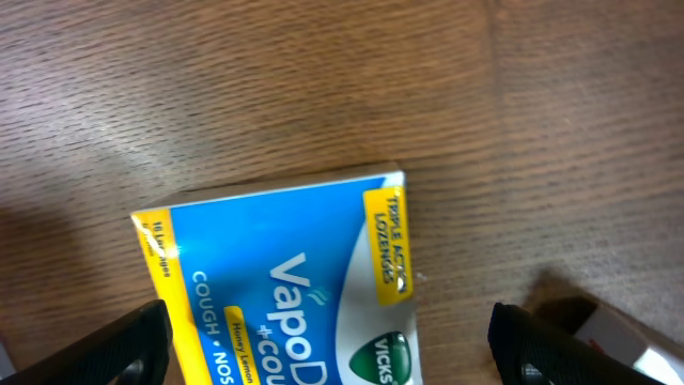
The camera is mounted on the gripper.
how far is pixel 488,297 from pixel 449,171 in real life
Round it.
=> 0.05 m or so.
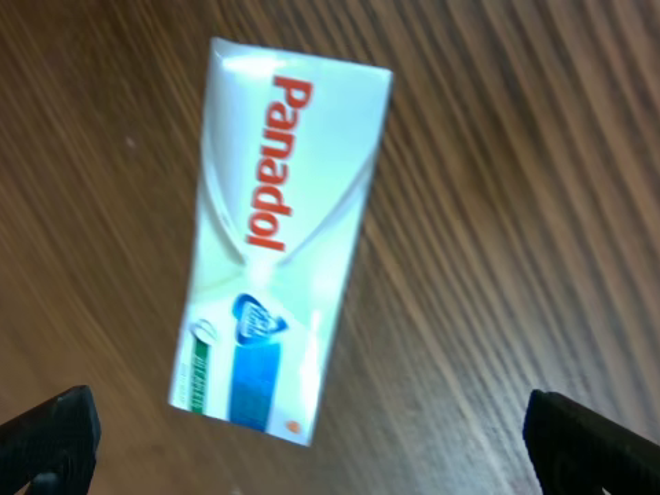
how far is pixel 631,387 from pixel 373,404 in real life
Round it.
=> 0.09 m or so.
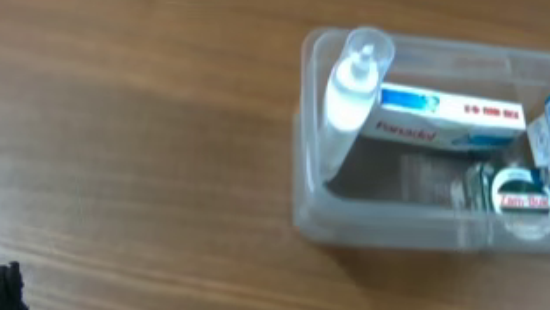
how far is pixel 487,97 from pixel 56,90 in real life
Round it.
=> 0.34 m or so.
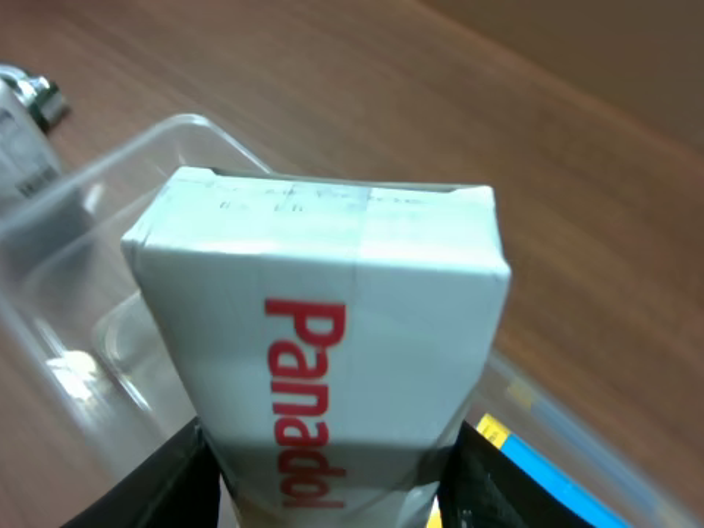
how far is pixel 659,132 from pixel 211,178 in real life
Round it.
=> 0.44 m or so.
